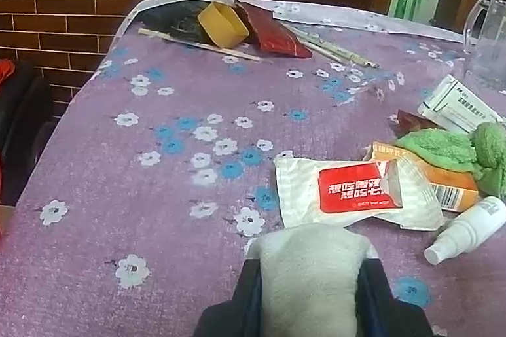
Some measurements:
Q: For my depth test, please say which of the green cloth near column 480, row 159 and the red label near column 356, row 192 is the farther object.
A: the green cloth
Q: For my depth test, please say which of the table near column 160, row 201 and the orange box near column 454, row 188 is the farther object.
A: the orange box
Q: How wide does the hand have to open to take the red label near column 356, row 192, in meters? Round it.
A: 0.04 m
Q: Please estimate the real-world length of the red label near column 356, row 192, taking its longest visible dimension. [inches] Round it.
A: 2 in
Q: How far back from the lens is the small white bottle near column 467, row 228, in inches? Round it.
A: 11 in
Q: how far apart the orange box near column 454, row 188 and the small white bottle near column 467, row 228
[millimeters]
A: 49 mm
